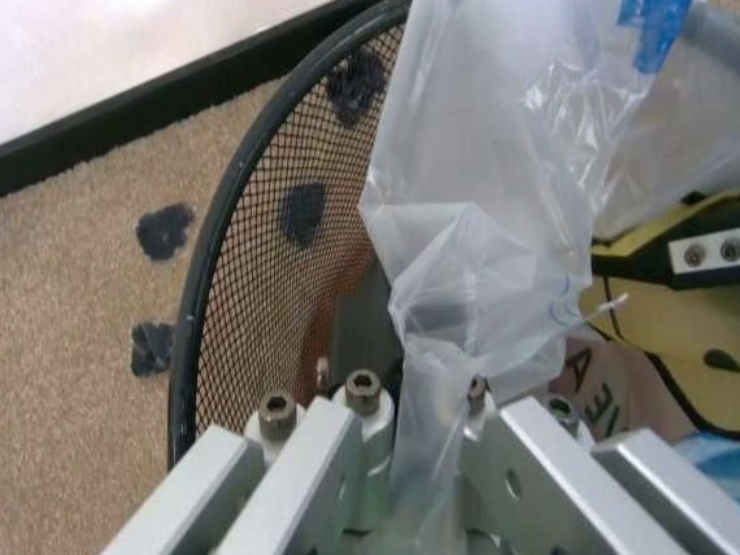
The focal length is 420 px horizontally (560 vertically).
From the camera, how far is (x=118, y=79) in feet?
1.40

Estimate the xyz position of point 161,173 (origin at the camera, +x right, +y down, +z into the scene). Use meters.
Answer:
(-0.236, -0.089, 0.465)

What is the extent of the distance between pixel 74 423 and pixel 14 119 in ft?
0.80

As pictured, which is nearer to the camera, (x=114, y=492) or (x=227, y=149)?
(x=114, y=492)

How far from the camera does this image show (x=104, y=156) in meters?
0.47

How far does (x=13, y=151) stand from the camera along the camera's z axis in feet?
1.42

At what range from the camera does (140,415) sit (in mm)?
389

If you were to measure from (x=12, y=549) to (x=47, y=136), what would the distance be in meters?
0.31

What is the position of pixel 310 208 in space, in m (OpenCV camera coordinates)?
(-0.063, -0.055, 0.448)

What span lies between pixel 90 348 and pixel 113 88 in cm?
20.5

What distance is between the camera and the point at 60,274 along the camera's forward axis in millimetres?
436

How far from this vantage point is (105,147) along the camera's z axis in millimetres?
467

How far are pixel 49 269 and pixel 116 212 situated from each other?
83 mm

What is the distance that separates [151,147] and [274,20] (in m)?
0.18

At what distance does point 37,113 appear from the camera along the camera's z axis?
0.42m

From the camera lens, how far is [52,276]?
436 millimetres

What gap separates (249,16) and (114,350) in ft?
0.96

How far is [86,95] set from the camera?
42.4 cm

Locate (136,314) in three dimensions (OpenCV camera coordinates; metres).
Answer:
(-0.239, 0.029, 0.420)
